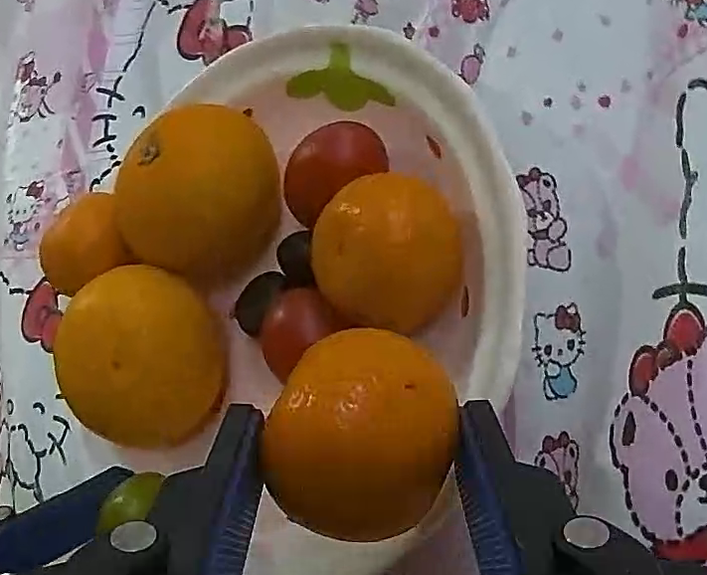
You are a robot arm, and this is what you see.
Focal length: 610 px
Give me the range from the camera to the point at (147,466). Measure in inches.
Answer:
Around 8.9 in
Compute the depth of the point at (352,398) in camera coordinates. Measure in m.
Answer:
Around 0.105 m
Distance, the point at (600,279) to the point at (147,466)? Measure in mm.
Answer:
Around 178 mm
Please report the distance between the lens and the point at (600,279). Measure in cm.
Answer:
Around 15.0 cm
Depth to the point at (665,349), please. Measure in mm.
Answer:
Around 123 mm
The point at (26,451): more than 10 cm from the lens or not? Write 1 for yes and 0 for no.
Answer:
1
